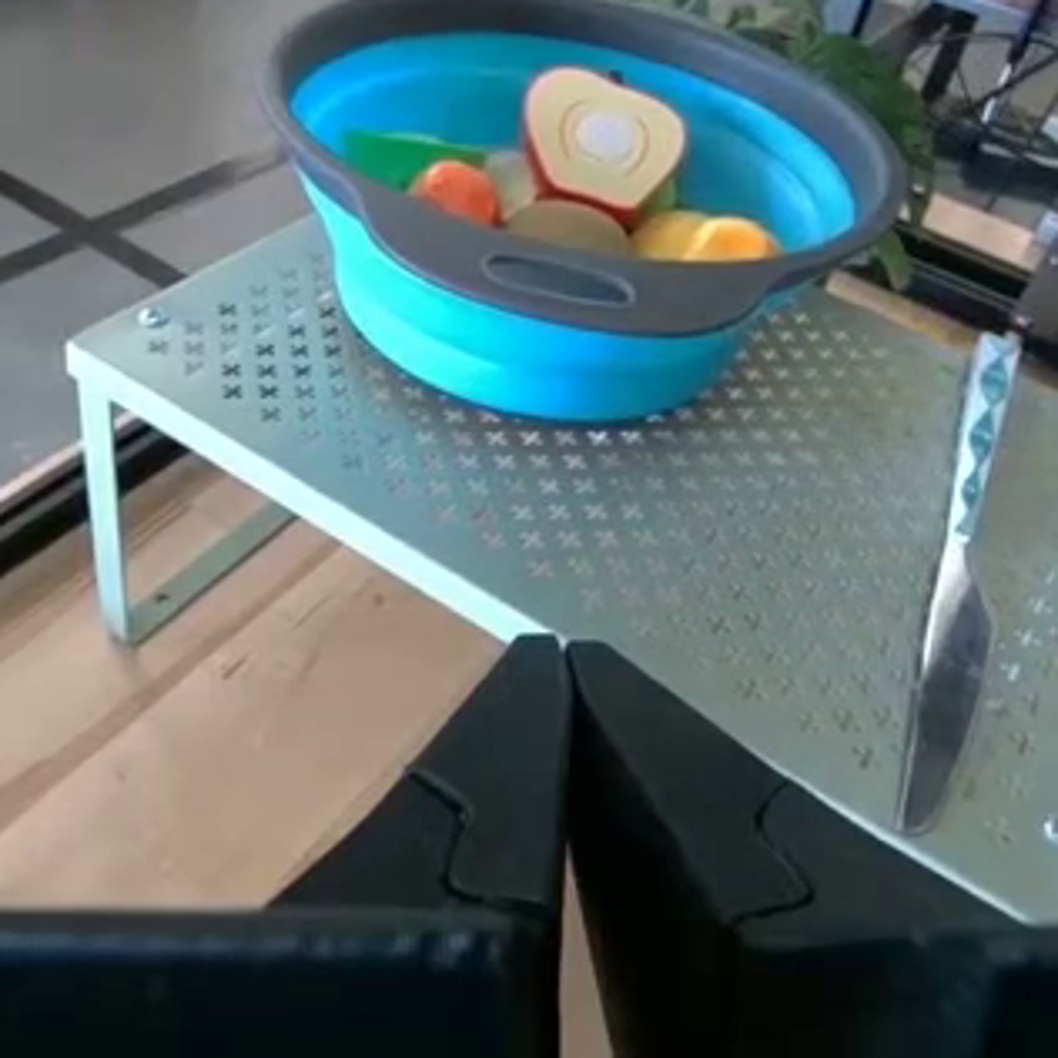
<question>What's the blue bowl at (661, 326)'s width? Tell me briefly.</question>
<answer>5.8 inches</answer>
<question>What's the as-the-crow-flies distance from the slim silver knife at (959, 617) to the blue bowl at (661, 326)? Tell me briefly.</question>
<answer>Roughly 5.1 inches.</answer>
